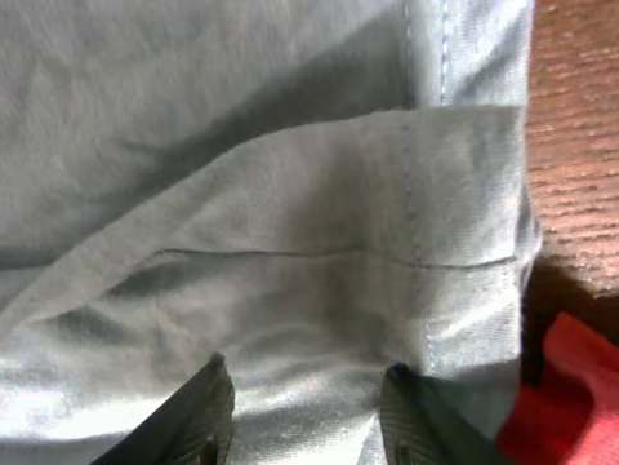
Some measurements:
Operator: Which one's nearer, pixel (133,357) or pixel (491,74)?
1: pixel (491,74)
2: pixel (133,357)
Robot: 1
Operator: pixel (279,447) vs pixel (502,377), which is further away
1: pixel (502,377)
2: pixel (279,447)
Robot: 2
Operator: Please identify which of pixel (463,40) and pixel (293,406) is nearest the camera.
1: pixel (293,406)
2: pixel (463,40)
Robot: 2
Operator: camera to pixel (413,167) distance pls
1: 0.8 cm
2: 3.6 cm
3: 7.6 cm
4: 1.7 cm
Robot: 3
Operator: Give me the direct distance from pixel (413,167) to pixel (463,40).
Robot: 2.2 cm
